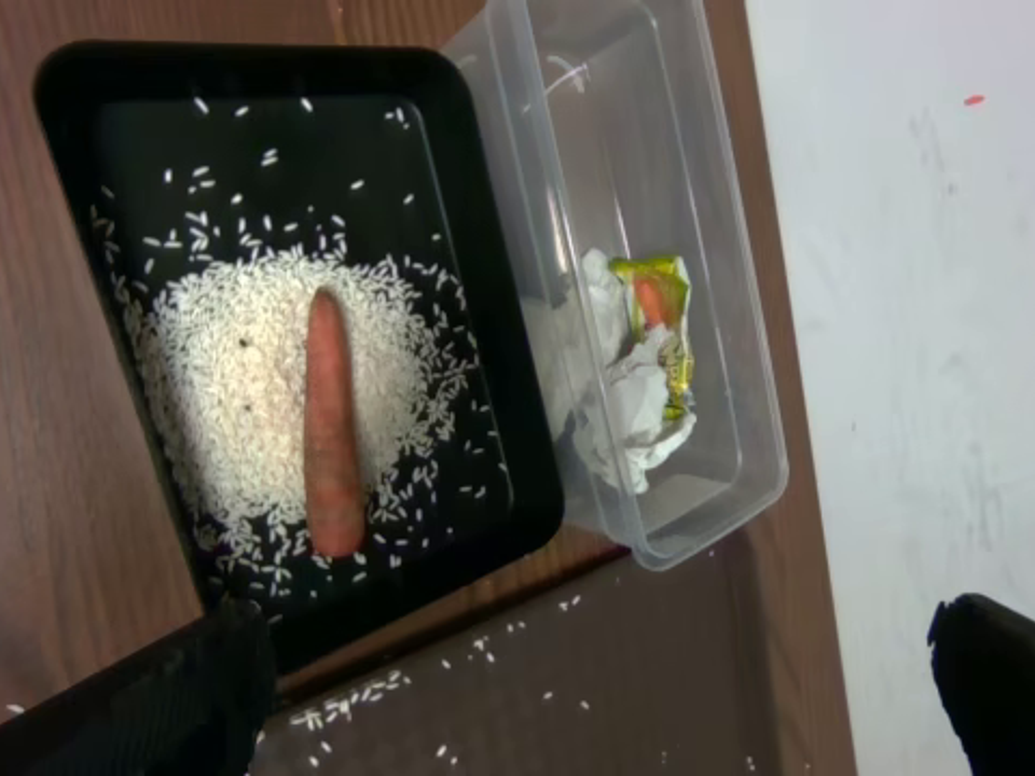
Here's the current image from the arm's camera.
breadth of the black tray at (126, 121): 7.3 inches
est. length of the black tray at (126, 121): 10.8 inches
